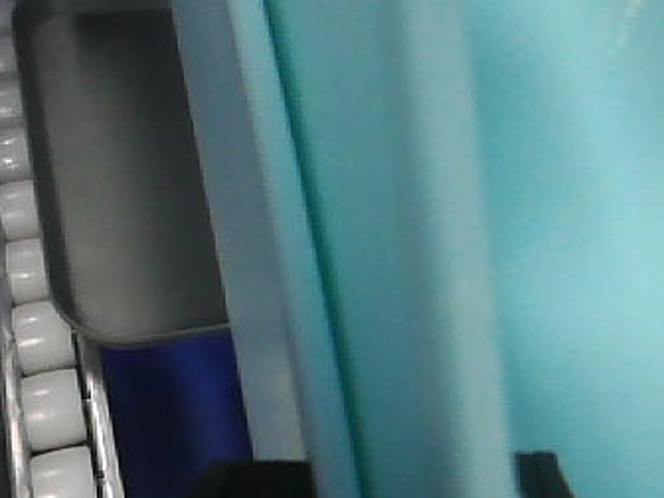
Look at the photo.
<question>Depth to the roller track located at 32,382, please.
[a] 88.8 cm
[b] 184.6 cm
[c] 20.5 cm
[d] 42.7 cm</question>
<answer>d</answer>
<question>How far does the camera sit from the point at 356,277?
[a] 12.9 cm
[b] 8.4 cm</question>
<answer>b</answer>
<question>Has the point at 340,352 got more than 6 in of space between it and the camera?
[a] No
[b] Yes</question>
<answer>a</answer>
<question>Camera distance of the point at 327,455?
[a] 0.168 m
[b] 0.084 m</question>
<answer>b</answer>
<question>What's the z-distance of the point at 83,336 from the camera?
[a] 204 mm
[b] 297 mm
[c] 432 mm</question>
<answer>c</answer>
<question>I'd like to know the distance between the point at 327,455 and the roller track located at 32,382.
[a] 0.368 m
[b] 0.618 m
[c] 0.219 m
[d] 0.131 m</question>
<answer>a</answer>
